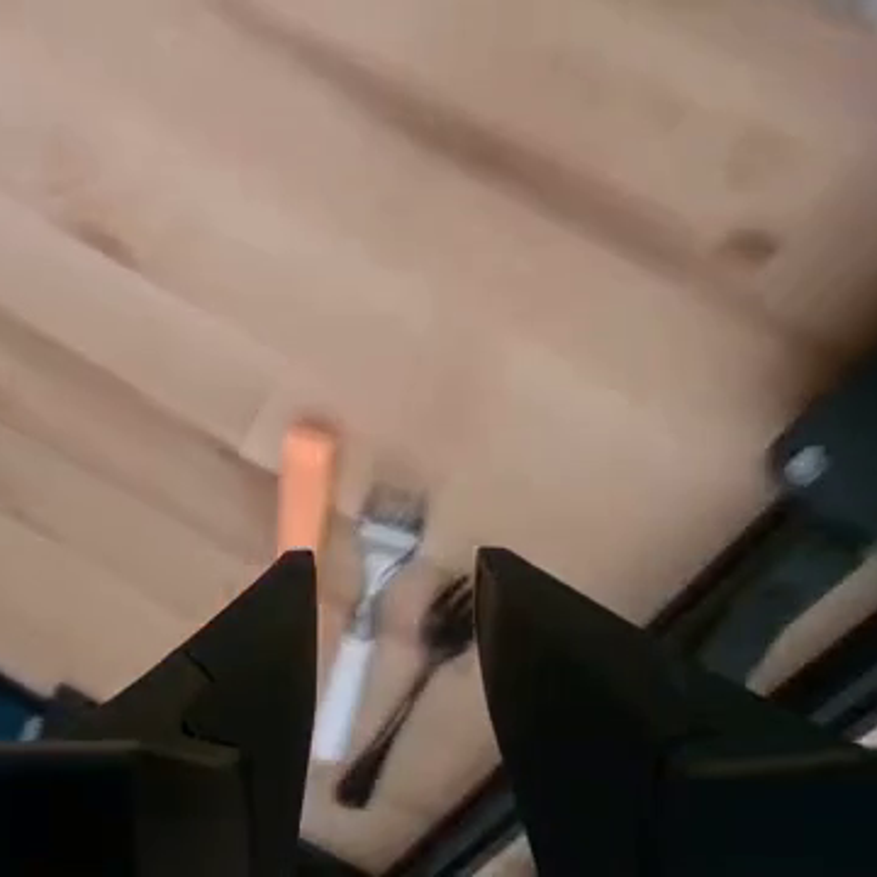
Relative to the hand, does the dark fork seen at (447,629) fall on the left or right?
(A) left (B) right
(B) right
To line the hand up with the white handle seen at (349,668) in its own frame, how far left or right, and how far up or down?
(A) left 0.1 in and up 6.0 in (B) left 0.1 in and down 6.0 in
(B) left 0.1 in and down 6.0 in
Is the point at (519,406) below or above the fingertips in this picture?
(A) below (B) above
(B) above
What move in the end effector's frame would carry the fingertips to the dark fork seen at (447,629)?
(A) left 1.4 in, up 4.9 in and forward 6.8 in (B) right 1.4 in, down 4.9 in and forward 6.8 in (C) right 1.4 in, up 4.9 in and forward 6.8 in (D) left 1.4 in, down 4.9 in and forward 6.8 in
(B) right 1.4 in, down 4.9 in and forward 6.8 in
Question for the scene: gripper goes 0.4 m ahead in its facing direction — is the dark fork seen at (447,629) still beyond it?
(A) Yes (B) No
(B) No
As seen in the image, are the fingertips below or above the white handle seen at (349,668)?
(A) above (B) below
(A) above
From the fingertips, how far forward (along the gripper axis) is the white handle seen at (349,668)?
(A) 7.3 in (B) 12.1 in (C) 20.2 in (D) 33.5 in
(A) 7.3 in
